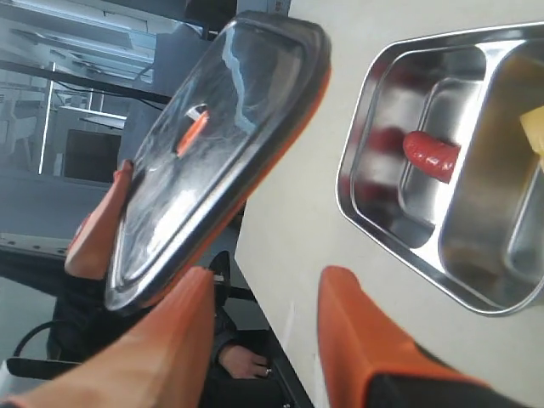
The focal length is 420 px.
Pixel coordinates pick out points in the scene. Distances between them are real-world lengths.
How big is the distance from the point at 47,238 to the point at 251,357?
0.899 meters

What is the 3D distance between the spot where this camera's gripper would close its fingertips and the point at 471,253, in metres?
0.203

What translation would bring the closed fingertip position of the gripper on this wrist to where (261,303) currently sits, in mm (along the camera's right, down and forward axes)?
(-15, 171, 604)

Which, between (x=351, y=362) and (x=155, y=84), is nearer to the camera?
(x=351, y=362)

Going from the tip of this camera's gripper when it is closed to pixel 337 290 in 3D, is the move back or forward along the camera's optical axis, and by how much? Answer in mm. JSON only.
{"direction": "back", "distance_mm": 19}

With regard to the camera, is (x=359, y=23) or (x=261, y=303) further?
(x=261, y=303)

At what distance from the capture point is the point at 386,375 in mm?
69

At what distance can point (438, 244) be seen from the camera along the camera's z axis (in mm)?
274

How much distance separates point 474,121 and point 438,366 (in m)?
0.225

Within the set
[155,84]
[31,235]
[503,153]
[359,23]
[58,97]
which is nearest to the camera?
[503,153]

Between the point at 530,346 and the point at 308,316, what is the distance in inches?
12.39

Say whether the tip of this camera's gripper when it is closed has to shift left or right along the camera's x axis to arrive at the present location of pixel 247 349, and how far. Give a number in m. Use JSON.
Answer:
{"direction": "left", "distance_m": 0.050}

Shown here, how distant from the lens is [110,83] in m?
1.414

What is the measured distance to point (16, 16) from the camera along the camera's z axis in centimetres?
405.3

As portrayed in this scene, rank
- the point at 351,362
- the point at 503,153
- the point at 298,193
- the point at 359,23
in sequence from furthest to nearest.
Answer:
the point at 298,193 → the point at 359,23 → the point at 503,153 → the point at 351,362

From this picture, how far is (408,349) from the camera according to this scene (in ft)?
0.254

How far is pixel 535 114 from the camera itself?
240mm

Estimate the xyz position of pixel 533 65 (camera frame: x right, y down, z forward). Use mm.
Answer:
(152, -70, 245)

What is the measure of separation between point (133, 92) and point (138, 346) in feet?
4.837

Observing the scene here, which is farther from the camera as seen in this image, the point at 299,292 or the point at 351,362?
the point at 299,292

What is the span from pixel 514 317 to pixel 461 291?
57mm

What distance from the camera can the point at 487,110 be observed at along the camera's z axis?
259 mm

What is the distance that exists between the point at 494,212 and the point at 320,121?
1.225 ft

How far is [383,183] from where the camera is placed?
0.393m

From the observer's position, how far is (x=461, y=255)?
27.3 cm

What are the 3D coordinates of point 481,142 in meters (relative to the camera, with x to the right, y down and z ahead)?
(0.132, -0.027, 0.264)

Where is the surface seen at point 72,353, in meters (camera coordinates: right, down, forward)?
(-0.155, 0.130, 0.330)
